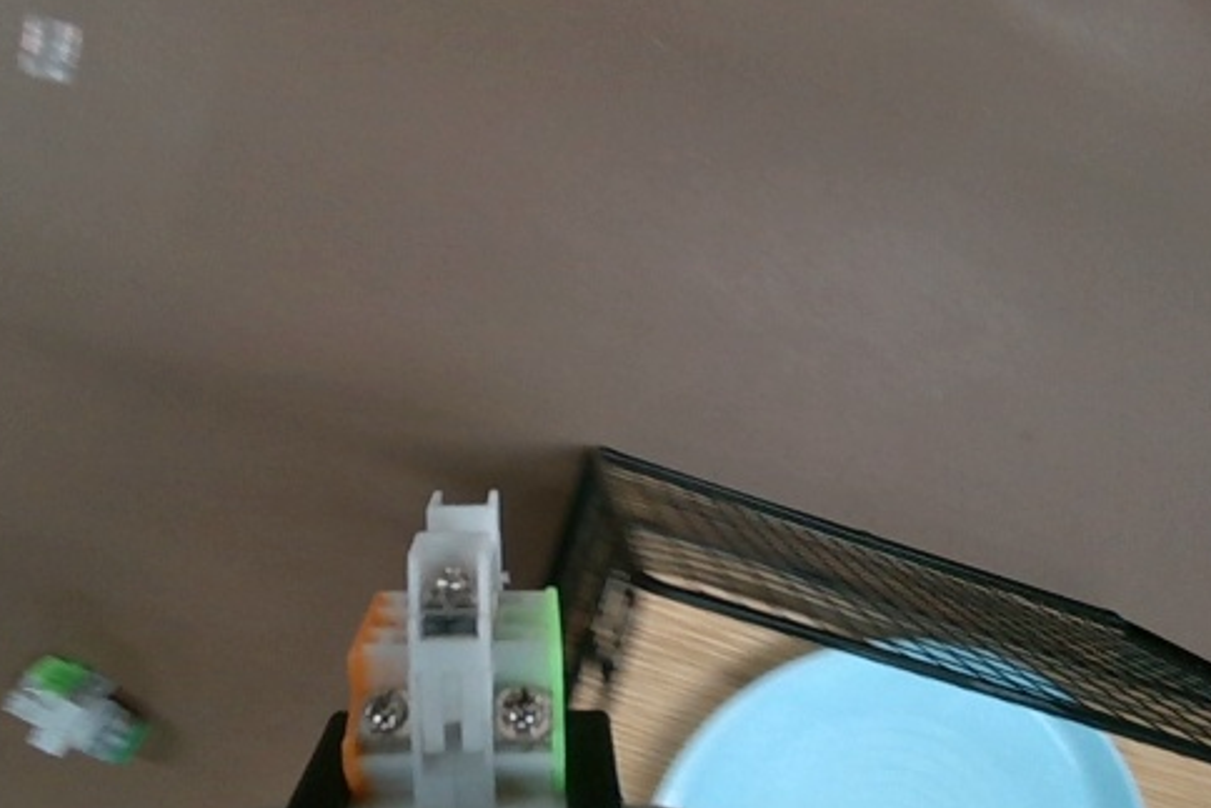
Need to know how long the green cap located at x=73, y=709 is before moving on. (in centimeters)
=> Roughly 7.0 centimeters
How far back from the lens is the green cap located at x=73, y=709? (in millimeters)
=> Roughly 490 millimeters
